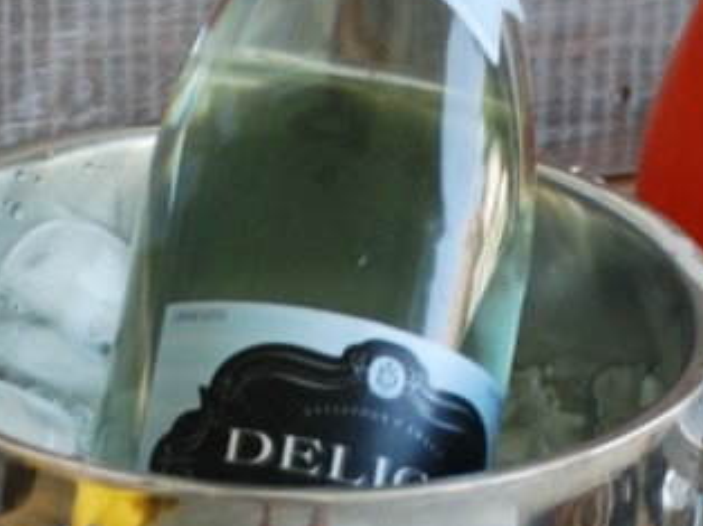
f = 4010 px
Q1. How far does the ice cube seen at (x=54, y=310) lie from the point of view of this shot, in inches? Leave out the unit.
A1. 34.3

